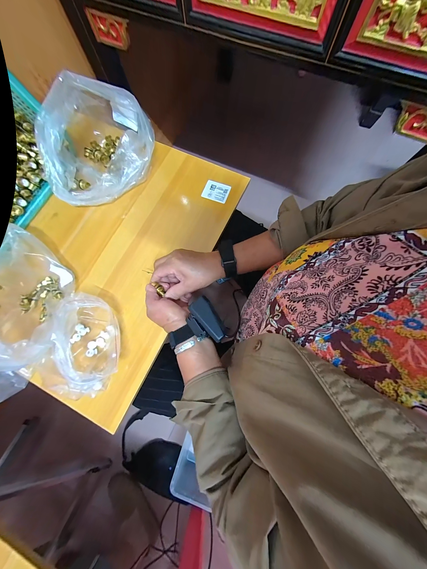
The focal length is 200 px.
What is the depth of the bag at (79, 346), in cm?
34.3
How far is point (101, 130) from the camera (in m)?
0.364
